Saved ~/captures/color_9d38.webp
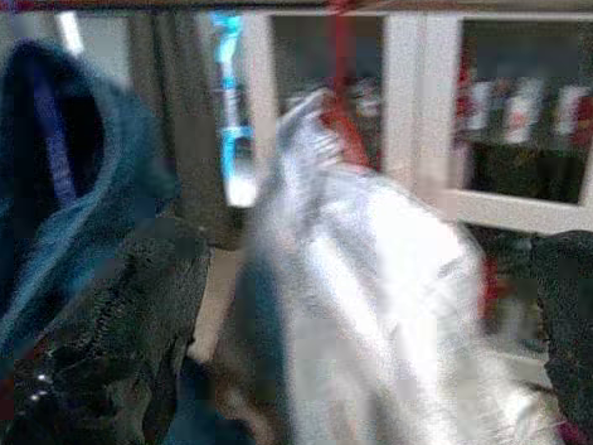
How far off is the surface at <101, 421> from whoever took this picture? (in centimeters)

6.6

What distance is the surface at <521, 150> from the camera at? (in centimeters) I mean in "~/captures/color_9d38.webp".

88.0

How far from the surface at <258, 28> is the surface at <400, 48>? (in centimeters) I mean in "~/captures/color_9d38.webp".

27.3

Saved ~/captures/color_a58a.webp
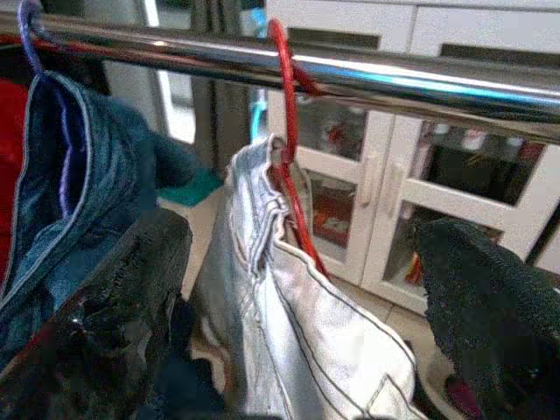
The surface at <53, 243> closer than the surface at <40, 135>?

yes

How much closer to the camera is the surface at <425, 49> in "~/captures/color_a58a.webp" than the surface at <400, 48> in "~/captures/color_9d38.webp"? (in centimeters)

17.1

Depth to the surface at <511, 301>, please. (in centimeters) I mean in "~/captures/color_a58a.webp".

6.6

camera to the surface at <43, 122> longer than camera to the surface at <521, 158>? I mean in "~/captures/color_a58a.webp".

no

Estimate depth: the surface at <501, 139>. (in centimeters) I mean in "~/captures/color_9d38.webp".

87.7

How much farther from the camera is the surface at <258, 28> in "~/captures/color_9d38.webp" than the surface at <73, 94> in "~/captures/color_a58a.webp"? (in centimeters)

72.0

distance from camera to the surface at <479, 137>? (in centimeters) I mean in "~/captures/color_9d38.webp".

89.5

